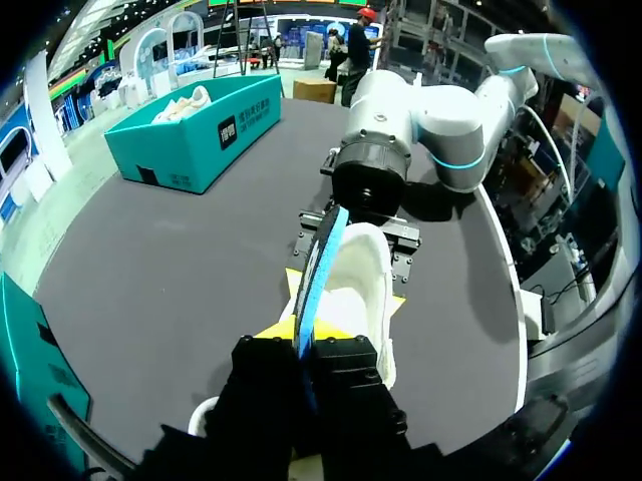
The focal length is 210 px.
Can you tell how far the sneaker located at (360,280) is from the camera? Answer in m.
Around 0.162 metres
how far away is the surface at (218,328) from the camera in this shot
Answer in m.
Around 0.207 metres
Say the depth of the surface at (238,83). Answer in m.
Around 0.464 metres
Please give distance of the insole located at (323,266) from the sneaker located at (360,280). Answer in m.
Around 0.078 metres
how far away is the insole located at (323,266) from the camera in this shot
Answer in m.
Around 0.094 metres
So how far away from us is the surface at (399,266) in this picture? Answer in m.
Around 0.199 metres
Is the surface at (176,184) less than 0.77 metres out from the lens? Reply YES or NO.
YES
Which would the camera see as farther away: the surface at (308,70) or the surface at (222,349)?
The surface at (308,70)
